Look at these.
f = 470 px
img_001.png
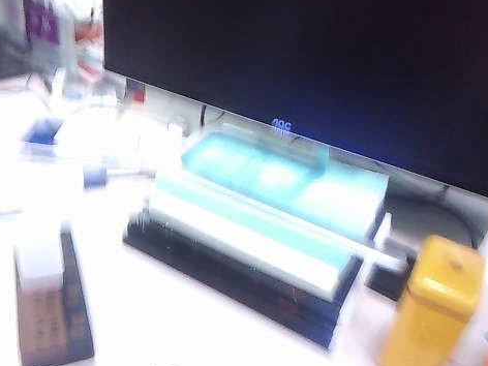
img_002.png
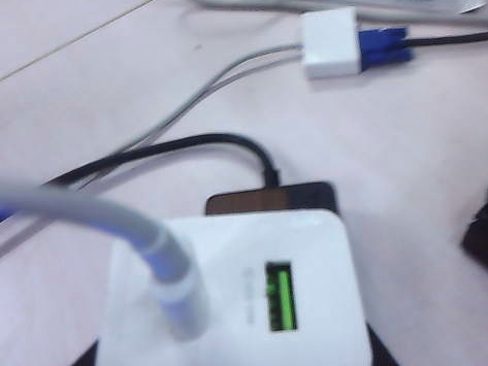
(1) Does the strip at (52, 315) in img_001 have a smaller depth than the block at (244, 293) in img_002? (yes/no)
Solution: no
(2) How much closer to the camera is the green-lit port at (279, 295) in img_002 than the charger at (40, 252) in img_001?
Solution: 0.411 meters
